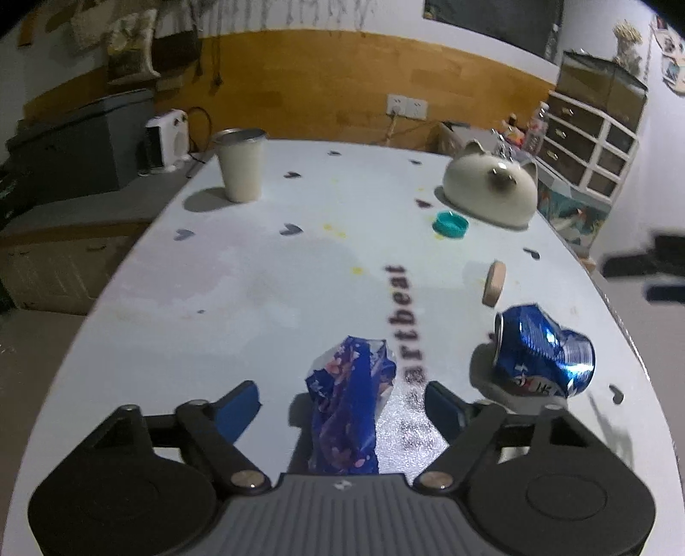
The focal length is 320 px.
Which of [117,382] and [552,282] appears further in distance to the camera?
[552,282]

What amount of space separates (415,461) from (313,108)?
1331 mm

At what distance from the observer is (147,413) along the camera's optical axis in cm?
22.1

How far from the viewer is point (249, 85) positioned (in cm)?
104.0

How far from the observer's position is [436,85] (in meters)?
1.038

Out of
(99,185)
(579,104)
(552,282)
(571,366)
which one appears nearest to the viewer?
(571,366)

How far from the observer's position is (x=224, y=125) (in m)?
1.154

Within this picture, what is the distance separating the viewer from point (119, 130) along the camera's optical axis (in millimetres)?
843

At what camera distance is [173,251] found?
37.1cm

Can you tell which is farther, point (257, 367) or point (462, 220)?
point (462, 220)

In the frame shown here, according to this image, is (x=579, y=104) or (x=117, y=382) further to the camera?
(x=579, y=104)

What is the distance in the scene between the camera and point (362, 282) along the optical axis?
354 millimetres

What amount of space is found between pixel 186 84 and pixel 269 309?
1.329 metres

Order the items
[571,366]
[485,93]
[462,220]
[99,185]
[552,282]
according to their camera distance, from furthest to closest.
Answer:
[485,93] → [99,185] → [462,220] → [552,282] → [571,366]

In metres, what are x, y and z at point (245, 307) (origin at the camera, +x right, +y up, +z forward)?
(-0.097, 0.004, 0.314)

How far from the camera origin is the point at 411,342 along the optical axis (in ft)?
0.985

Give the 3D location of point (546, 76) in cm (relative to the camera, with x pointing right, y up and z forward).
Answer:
(92.7, 107.0, 91.9)

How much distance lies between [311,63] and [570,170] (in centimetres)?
104.4

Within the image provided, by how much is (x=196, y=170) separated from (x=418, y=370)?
3.857 feet

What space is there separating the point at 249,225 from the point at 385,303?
225 millimetres

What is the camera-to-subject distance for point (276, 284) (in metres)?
0.341

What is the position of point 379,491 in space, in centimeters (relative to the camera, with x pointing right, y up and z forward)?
(0.8, -3.6, 5.7)

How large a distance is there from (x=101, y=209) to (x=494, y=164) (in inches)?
47.37
